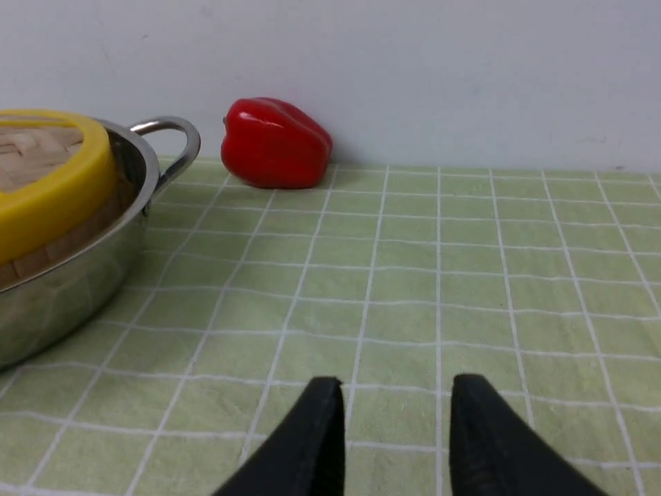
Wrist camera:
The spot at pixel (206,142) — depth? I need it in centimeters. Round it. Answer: 55 cm
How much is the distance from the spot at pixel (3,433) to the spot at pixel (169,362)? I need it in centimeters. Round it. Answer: 7 cm
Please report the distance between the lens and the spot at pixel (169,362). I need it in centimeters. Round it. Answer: 30 cm
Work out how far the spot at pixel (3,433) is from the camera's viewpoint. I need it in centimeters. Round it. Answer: 27 cm
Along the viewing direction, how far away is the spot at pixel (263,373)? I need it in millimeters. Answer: 294 mm
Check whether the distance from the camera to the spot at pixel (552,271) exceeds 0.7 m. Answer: no
